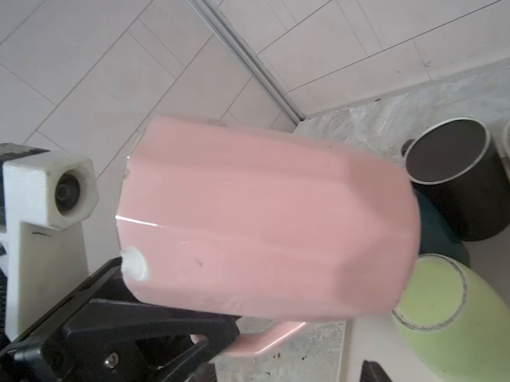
Split the photo with one vertical cut so the dark green mug at <439, 239> and the pink mug at <268, 223> land in different parts: is the dark green mug at <439, 239> in the right or left part? Format: JSON
Answer:
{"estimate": "right"}
In a horizontally flipped copy of this photo, which side would the dark green mug at <439, 239> be on compared with the pink mug at <268, 223>, left or right? Format: JSON
Answer:
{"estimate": "left"}
Would `dist(the pink mug at <268, 223>) > dist(the dark green mug at <439, 239>)` evaluate to true, with dist measured from the camera? Format: JSON
Answer:
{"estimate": "no"}
Raising the minimum range of a depth filter until one of the pink mug at <268, 223> or the dark green mug at <439, 239> is dropped, which goes first? Format: JSON
Answer:
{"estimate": "the pink mug"}
